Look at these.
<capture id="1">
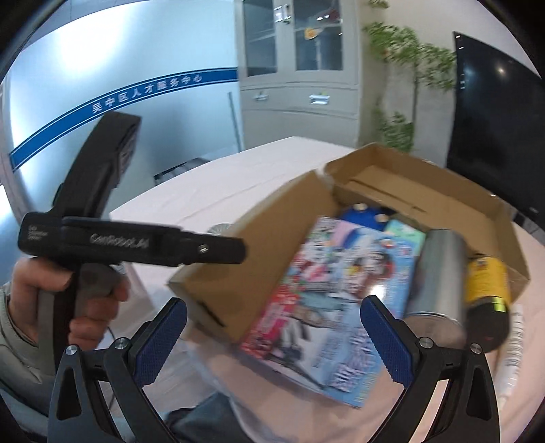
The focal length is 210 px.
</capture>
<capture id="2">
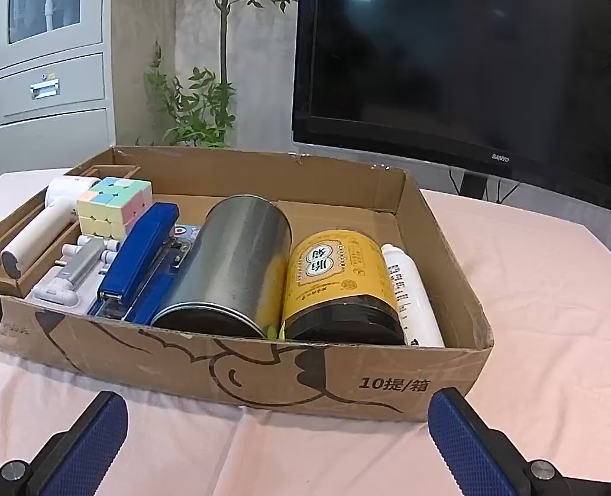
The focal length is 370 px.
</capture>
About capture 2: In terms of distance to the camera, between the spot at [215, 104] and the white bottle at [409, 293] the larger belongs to the spot at [215, 104].
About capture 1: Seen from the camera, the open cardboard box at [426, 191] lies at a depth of 0.526 m.
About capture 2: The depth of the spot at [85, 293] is 0.247 m.
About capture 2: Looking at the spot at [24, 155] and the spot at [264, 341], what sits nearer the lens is the spot at [264, 341].
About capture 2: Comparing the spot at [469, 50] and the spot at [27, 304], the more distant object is the spot at [469, 50].
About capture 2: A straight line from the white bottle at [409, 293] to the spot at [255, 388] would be 0.149 m long.
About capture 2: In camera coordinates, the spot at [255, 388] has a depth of 0.222 m.
